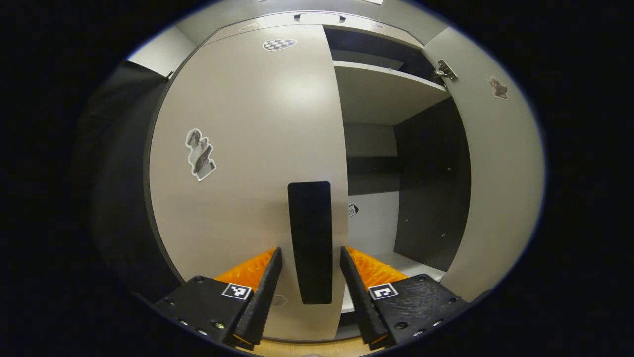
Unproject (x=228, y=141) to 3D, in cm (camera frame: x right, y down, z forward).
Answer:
(-9.0, -4.5, 13.8)

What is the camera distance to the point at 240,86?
5.25 inches

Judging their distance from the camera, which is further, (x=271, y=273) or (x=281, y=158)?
(x=281, y=158)

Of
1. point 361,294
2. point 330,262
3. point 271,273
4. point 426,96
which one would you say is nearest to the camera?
point 361,294

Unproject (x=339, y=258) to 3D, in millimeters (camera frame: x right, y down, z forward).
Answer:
(23, 90, 139)

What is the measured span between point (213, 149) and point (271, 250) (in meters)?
0.132

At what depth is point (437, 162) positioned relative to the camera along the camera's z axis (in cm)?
26.5

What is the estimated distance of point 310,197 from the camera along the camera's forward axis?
0.132 metres

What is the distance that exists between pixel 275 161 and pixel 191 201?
0.112m

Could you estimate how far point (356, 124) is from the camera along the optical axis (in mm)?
416

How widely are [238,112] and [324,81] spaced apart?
3.95 inches

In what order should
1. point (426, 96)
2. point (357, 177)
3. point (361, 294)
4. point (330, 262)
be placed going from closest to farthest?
point (361, 294), point (330, 262), point (426, 96), point (357, 177)

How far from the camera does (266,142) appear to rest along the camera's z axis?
142 mm

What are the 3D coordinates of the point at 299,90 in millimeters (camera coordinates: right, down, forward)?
(-18, -108, 141)

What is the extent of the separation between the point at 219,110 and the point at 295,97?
86 millimetres

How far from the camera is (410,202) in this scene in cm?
38.1

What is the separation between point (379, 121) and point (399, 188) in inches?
9.33

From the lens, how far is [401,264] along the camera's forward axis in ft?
1.128

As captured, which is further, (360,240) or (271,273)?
(360,240)

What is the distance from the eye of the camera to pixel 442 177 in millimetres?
254

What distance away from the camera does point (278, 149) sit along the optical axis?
0.472ft

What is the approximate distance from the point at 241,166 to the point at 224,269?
0.488ft
